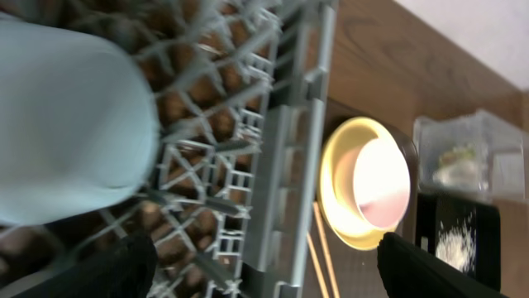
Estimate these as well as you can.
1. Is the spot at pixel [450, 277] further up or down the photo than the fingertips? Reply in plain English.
The spot at pixel [450, 277] is further down in the photo.
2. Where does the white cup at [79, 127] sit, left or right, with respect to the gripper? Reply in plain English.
The lateral correction needed for the white cup at [79, 127] is to the left.
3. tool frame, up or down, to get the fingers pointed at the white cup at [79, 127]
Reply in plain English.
In the gripper frame, pointing straight at the white cup at [79, 127] requires the gripper to move up.
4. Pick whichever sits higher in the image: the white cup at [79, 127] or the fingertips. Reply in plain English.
In the image, the white cup at [79, 127] appears higher than the fingertips.
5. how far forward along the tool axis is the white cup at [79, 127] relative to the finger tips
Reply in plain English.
Moving straight along its axis, the tool tip reaches the level of the white cup at [79, 127] after 55 mm.
